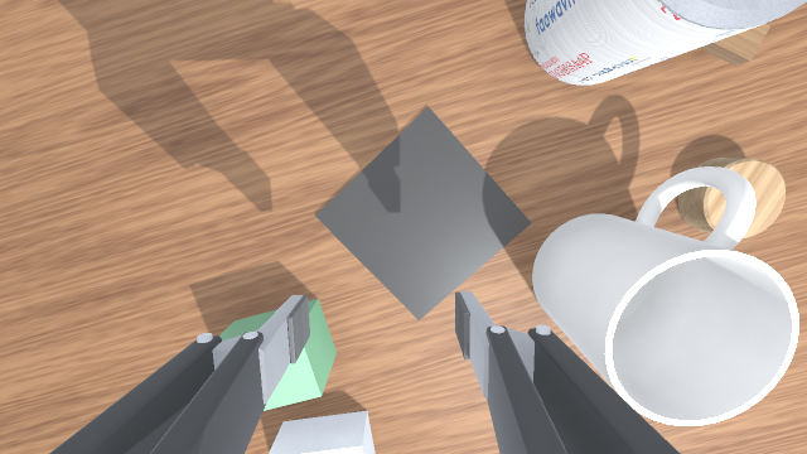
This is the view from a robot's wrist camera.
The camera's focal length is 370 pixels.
From the hand's current position, the mug is to the right.
From the hand's current position, the cylinder at x=711, y=203 is to the right.
Distance from the fingertips to the tile at x=423, y=215: 8.5 cm.
To line the gripper up with the mug in its own frame, it must move 2.0 cm down.
The side-to-side move that centers the gripper on the spot at pixel x=672, y=95 is 17.3 cm to the right.
Right now, the spot at pixel x=789, y=96 is 27.5 cm from the gripper tips.
From the hand camera's perspective, the cylinder at x=711, y=203 is offset from the gripper centerline by 4.5 cm up.
